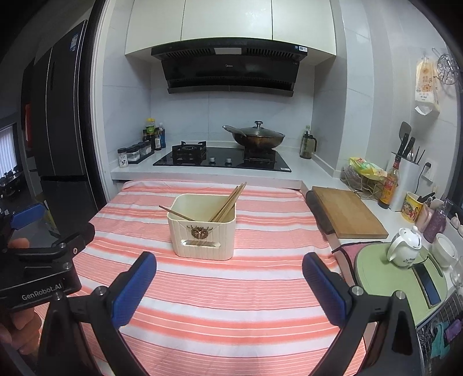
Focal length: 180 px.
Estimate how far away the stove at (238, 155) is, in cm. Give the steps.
True span ≈ 70.4 cm
Opposite edges: (169, 152), (282, 158)
Apparent span = √((282 - 169)² + (158 - 152)²) = 113 px
Distance = focal length · true span / apparent span = 180 · 70.4 / 113 = 112.1 cm
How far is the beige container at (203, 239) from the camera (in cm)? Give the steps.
True span ≈ 15.5 cm
Opposite edges: (168, 225), (235, 228)
Apparent span = √((235 - 168)² + (228 - 225)²) = 67 px
Distance = focal length · true span / apparent span = 180 · 15.5 / 67 = 41.6 cm
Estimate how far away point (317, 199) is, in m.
0.608
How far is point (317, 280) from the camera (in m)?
0.091
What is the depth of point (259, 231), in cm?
54.5
